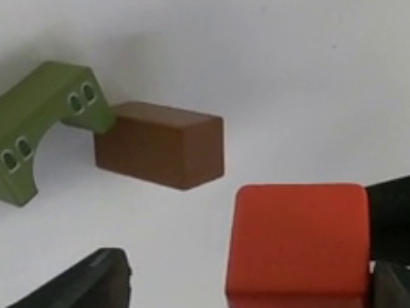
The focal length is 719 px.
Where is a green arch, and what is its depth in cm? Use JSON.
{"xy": [27, 132], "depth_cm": 28.5}
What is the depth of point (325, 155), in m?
0.536
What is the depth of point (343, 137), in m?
0.554
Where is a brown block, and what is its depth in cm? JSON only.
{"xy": [161, 144], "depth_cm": 32.4}
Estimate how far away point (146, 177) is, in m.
0.336
